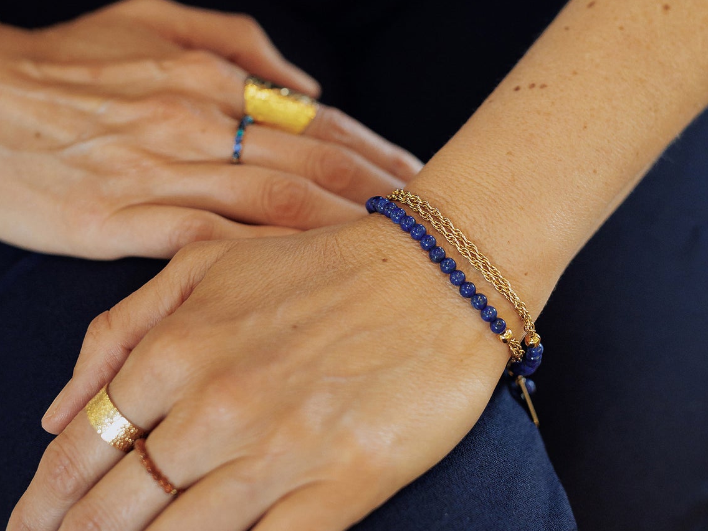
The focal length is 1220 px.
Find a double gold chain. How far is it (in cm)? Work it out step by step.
Pixel: (476, 262)
Opposite edges: (405, 189), (538, 341)
Size in the image = √((538 - 405)² + (341 - 189)²) = 202 px
Actual size ≈ 5.3 cm
Distance from the camera = focal length × actual size / size in the image = 1220 × 5.3 / 202 = 32.0 cm
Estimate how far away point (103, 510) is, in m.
0.296
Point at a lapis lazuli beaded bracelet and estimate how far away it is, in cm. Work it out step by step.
Pixel: (476, 300)
Opposite edges: (379, 195), (538, 423)
Size in the image = √((538 - 379)² + (423 - 195)²) = 278 px
Actual size ≈ 7.3 cm
Distance from the camera = focal length × actual size / size in the image = 1220 × 7.3 / 278 = 32.0 cm
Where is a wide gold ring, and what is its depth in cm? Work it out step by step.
Pixel: (278, 105)
Opposite edges: (243, 90), (313, 119)
Size in the image = √((313 - 243)² + (119 - 90)²) = 76 px
Actual size ≈ 2.4 cm
Distance from the camera = focal length × actual size / size in the image = 1220 × 2.4 / 76 = 38.5 cm
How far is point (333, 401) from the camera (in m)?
0.295
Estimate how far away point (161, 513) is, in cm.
29.6
